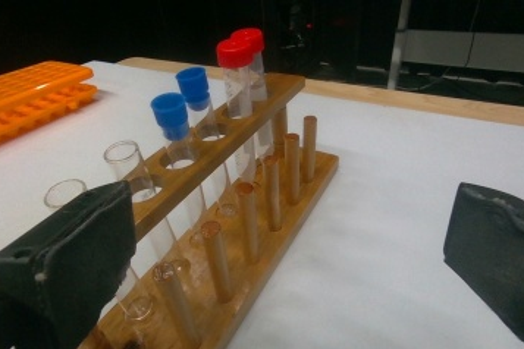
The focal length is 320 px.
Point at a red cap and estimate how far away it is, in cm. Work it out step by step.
Pixel: (234, 50)
Edges: (217, 53), (251, 53)
Apparent size = 251 - 217 = 34 px
Actual size ~ 1.9 cm
Depth = focal length * actual size / apparent size = 320 * 1.9 / 34 = 17.9 cm
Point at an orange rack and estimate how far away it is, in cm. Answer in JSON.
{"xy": [0, 106], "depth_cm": 38.3}
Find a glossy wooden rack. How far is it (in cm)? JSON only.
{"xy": [219, 317], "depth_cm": 17.5}
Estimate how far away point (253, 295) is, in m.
0.189
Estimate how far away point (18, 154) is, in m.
0.373
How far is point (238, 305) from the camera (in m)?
0.179
